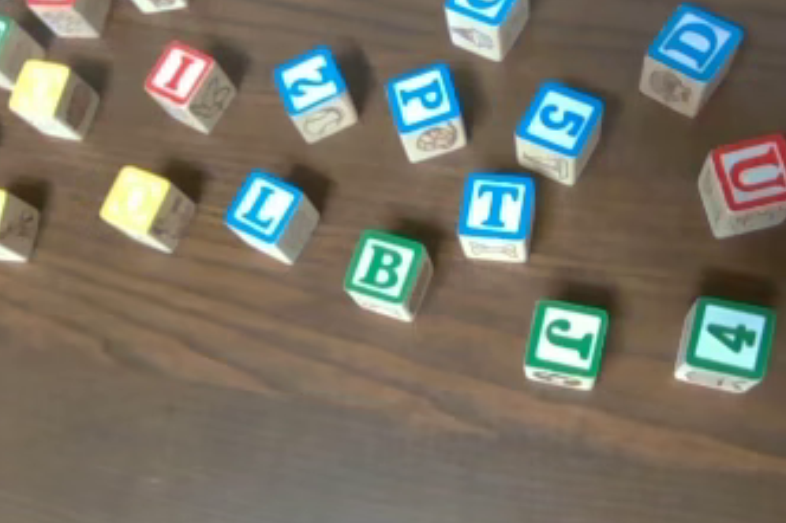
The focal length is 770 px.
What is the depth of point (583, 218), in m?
0.359
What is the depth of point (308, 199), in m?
0.393
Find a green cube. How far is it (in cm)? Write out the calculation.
Location: (564, 341)
Endpoints: (558, 383), (573, 304)
Span in pixels = √((573 − 558)² + (383 − 304)²) = 80 px
Real span ≈ 3.4 cm
Depth = focal length × real span ÷ span in pixels = 770 × 3.4 ÷ 80 = 32.7 cm
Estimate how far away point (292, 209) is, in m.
0.361
